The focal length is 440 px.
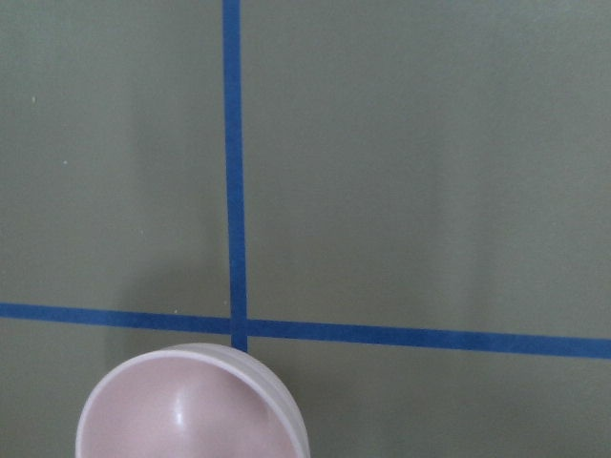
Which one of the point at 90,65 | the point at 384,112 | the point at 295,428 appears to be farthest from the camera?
the point at 90,65

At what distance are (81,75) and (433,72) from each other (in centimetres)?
20.3

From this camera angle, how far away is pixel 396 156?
0.750 ft

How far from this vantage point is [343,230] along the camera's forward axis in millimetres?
238

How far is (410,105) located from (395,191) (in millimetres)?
44

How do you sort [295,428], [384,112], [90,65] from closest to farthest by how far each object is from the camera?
[295,428] → [384,112] → [90,65]

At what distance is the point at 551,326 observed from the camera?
220 millimetres

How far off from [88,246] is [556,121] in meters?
0.270

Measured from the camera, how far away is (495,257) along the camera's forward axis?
223 millimetres

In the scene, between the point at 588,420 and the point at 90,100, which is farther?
the point at 90,100

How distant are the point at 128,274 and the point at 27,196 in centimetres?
8.5

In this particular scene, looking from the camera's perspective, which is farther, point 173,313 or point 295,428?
point 173,313

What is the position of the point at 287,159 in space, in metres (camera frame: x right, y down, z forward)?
(-0.010, -0.037, 0.241)

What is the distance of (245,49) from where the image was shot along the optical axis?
0.788ft

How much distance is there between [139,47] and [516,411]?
0.940 feet

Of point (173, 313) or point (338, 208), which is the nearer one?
point (338, 208)

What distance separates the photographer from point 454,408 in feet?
0.767

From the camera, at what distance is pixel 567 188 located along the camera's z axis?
0.213 meters

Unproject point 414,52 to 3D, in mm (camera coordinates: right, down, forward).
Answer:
(55, -88, 222)

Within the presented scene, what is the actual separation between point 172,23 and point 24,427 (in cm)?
28.0

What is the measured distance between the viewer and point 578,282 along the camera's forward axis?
216 mm

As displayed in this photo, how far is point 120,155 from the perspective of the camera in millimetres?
262

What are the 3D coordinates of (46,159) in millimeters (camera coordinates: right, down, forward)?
(-161, -42, 273)
